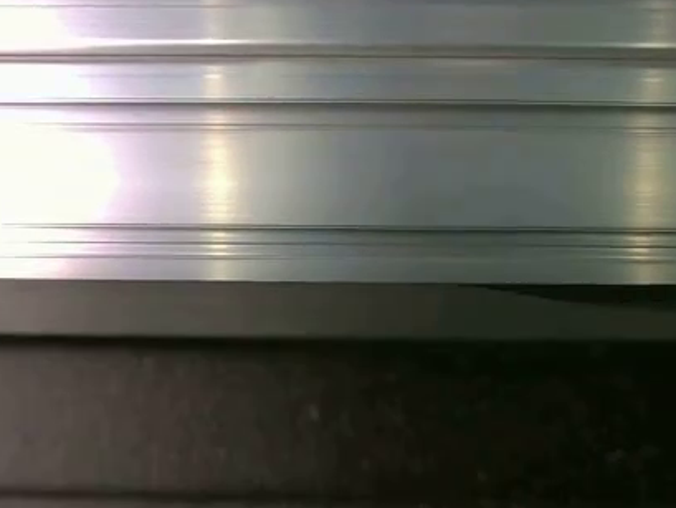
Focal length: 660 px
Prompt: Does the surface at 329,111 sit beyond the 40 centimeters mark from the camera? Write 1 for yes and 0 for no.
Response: 0

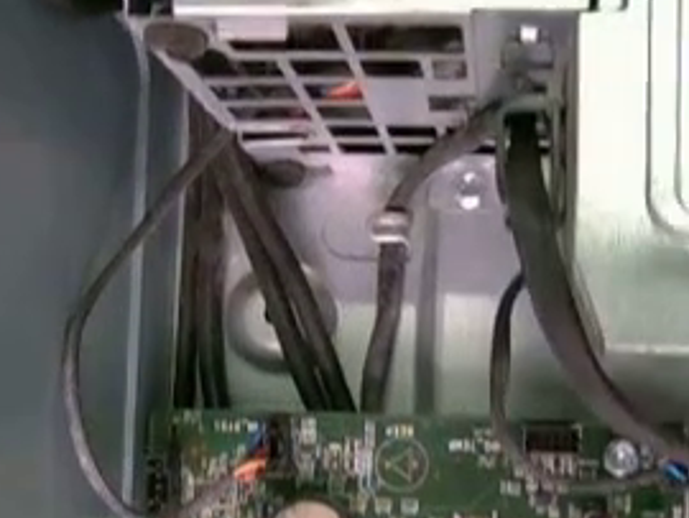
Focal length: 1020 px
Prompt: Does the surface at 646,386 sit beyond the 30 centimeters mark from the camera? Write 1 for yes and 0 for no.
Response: 0

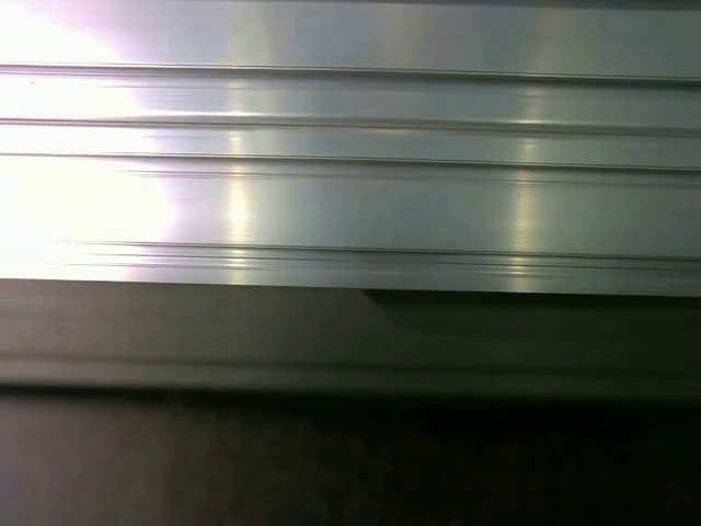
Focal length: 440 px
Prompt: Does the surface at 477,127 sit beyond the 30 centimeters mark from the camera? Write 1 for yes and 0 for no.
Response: 0

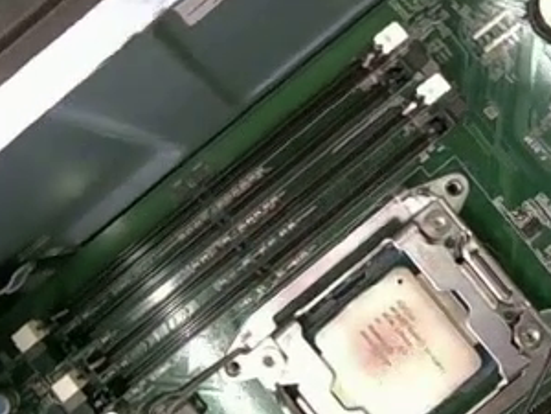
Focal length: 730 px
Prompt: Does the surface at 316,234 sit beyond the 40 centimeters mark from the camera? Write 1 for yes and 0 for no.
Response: 0

